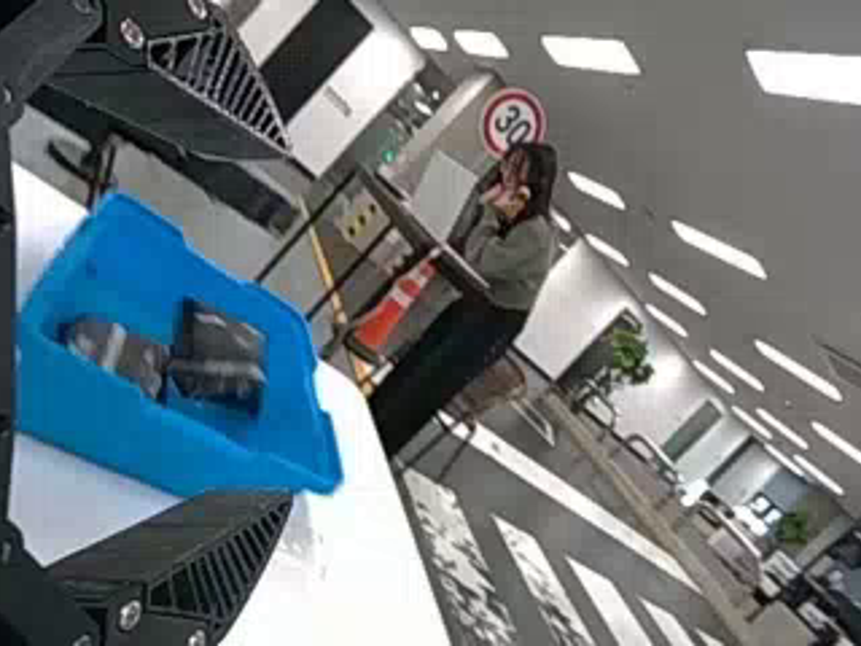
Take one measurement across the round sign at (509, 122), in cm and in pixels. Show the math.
Real span ≈ 39.3 cm
Edges: (482, 122), (544, 122)
Apparent span = 544 − 482 = 62 px
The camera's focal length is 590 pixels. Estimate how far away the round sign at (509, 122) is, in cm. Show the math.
Depth = focal length × real span ÷ apparent span = 590 × 39.3 ÷ 62 = 374.0 cm
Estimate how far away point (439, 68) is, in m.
6.979
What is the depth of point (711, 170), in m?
4.245
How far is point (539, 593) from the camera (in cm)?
283.3
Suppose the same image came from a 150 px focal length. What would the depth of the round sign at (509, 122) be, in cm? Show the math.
Depth = focal length × real span ÷ apparent span = 150 × 39.3 ÷ 62 = 95.1 cm
